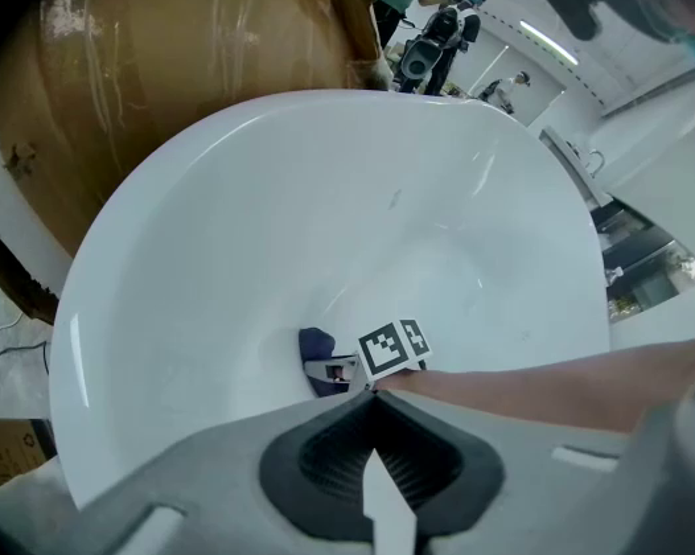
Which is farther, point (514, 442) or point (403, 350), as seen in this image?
point (403, 350)

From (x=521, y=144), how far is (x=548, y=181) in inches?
7.73

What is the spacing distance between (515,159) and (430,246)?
0.549 meters

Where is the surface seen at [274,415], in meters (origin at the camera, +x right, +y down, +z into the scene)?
(-0.033, 0.058, 0.072)

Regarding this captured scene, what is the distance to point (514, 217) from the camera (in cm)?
64.8

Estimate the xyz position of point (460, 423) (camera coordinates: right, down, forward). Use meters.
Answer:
(0.042, 0.056, 0.057)

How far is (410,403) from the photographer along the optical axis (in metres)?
0.078

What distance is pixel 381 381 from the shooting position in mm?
223

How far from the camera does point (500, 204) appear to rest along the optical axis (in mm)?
672

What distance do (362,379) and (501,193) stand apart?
2.955 feet

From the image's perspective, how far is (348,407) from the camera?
0.080 metres

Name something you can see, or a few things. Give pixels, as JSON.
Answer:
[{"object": "cloth", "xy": [316, 349]}, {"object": "tub", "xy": [218, 266]}]

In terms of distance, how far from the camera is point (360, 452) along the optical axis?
8.0cm

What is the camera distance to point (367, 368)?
0.236 metres

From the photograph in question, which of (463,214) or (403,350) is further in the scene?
(463,214)

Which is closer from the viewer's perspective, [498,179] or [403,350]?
[403,350]

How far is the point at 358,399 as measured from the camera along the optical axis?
0.088 metres
